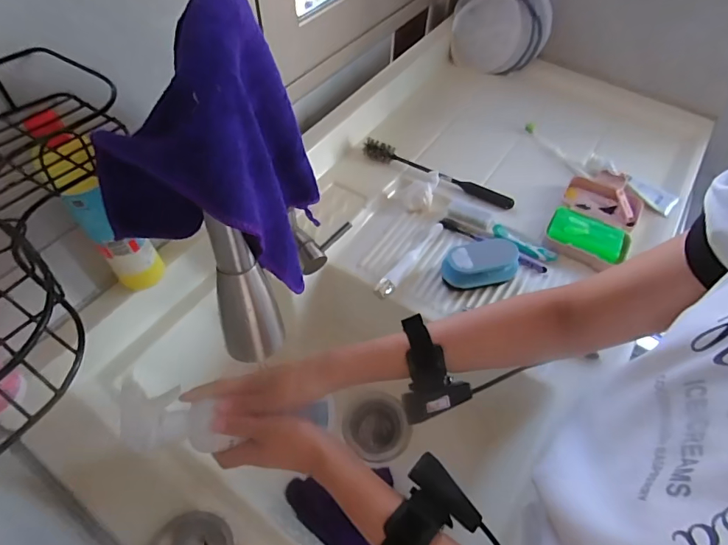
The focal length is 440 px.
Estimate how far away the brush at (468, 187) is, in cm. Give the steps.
Opposite edges: (363, 145), (515, 203)
Actual span across the line of sight ~ 28.7 cm
Apparent span = sqrt((515 - 363)**2 + (203 - 145)**2) = 163 px
Depth = focal length * actual span / apparent span = 440 * 28.7 / 163 = 77.5 cm
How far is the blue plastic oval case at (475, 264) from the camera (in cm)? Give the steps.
Opposite edges: (440, 270), (518, 257)
Actual span across the line of sight ~ 11.8 cm
Apparent span = sqrt((518 - 440)**2 + (270 - 257)**2) = 79 px
Depth = focal length * actual span / apparent span = 440 * 11.8 / 79 = 65.7 cm
